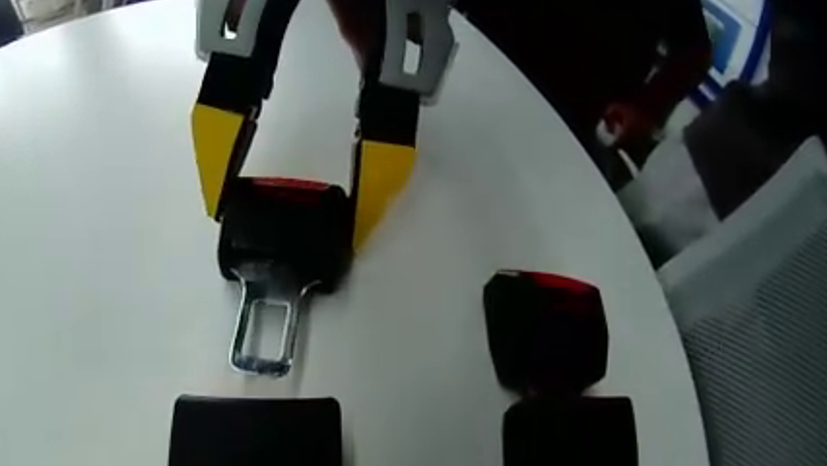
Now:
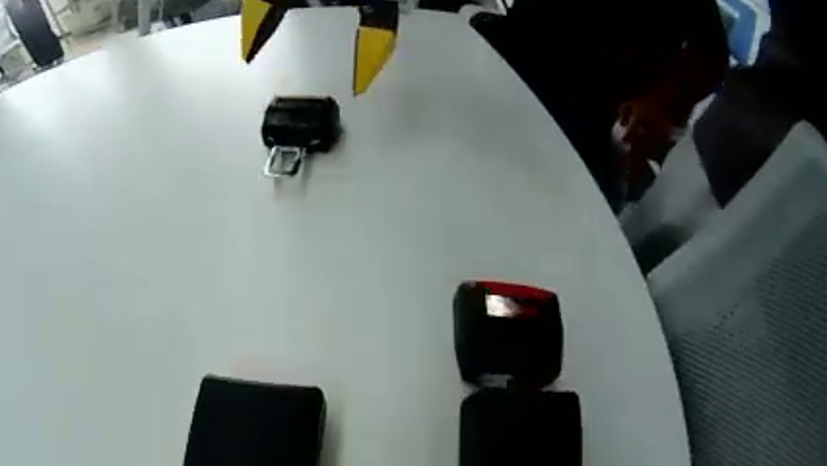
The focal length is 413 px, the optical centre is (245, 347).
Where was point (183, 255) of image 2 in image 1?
[152, 242]
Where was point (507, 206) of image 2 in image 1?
[517, 193]
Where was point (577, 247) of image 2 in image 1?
[589, 238]
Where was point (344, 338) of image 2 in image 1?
[361, 341]
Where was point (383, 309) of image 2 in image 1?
[403, 306]
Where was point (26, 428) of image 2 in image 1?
out of view
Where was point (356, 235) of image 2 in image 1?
hidden
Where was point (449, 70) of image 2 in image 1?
hidden
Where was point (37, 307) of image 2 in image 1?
out of view
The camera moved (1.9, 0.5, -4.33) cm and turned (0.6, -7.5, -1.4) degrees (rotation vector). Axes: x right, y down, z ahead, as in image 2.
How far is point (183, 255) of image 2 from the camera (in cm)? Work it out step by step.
Same point in image 1: (152, 242)
Lens distortion: small
Without the rotation = (152, 242) rotated by (-0.6, 7.5, 1.4) degrees = (210, 247)
Parallax in x = 210 - 183 = 27 px
Pixels from centre = 210 - 245 = -35 px
Depth = (focal length * move right - pixels from centre * move ahead) / parallax = (413 * 1.9 - (-35) * (-4.33)) / 27 = (784.7 - 151.55) / 27 = 633.15 / 27 = 23.4 cm
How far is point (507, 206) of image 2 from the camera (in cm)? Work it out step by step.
Same point in image 1: (517, 193)
Lens distortion: too large to triangulate
Depth: about 21.4 cm
